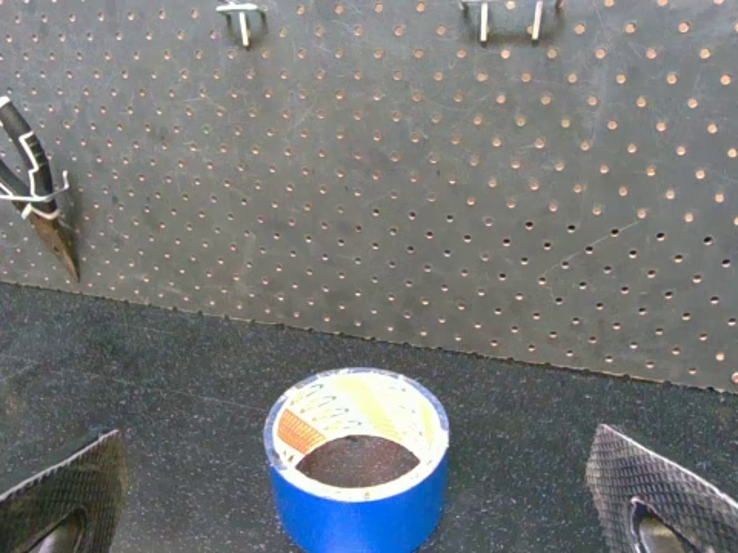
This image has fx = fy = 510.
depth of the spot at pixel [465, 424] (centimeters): 32.3
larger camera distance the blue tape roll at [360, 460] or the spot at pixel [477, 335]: spot at pixel [477, 335]
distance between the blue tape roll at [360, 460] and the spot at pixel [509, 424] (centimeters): 9.8
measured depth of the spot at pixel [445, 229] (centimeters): 35.1
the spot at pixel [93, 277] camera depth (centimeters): 46.1
